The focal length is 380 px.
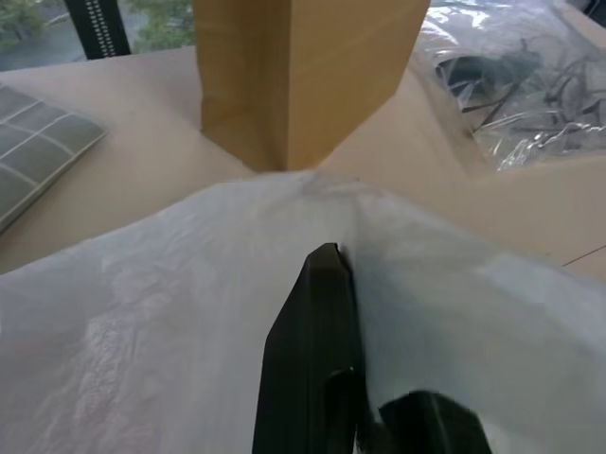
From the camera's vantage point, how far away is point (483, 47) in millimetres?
409

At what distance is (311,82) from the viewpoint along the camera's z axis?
25.1cm

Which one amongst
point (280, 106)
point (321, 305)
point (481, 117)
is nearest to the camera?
point (321, 305)

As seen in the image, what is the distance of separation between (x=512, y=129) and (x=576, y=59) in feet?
0.519

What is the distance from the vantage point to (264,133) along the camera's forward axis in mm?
291

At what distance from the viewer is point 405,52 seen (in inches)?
14.20

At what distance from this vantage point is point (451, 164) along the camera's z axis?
362 mm

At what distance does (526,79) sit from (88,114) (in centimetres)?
43.6

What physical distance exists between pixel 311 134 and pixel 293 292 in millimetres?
237

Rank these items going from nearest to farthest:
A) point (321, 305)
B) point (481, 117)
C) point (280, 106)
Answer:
1. point (321, 305)
2. point (280, 106)
3. point (481, 117)

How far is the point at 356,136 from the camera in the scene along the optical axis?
369mm

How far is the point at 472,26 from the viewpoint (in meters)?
0.436

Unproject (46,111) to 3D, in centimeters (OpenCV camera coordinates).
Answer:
(-21.6, -9.9, 31.1)

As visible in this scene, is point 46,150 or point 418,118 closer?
point 46,150

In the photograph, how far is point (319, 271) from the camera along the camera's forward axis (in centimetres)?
7.7

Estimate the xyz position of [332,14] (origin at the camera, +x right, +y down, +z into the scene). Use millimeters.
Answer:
(18, -131, 226)

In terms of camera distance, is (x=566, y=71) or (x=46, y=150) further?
(x=566, y=71)

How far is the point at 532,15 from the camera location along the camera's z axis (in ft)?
1.542

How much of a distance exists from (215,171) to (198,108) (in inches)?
3.42

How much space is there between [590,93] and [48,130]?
516mm

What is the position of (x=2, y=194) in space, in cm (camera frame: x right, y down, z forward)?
(-20.7, -2.4, 25.3)

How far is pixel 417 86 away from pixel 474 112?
8.5 cm
